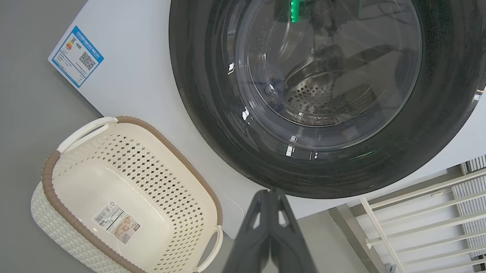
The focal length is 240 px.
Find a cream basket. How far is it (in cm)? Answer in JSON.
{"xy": [126, 207], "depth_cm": 46.8}
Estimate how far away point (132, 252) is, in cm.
44.1
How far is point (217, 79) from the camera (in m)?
0.378
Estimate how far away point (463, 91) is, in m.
0.316
